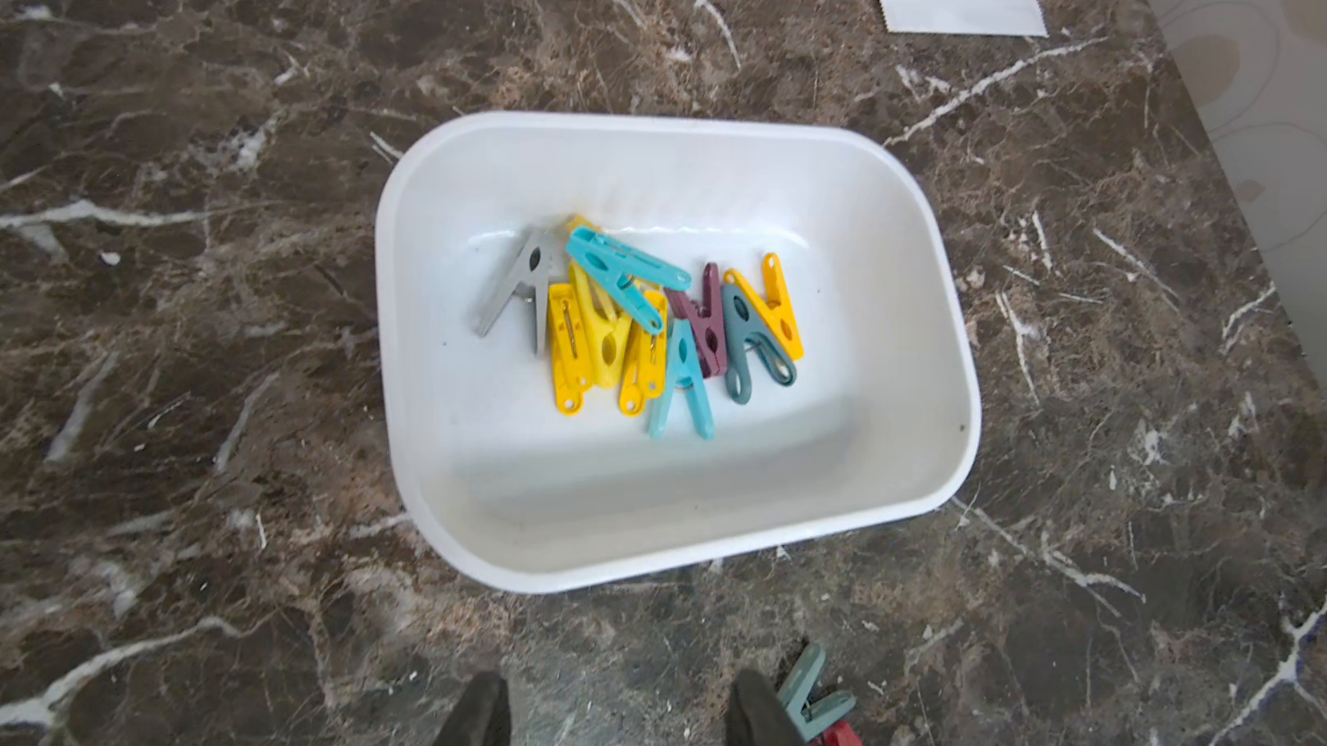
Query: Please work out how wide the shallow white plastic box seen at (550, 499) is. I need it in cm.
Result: 16.2 centimetres
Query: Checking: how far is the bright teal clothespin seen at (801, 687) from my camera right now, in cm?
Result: 25.0 centimetres
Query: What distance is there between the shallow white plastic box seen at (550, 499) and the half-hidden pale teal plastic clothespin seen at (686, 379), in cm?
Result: 8.3 centimetres
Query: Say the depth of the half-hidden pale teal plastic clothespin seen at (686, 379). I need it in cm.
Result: 26.5 centimetres
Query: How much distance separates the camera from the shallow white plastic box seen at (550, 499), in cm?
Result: 24.4 centimetres
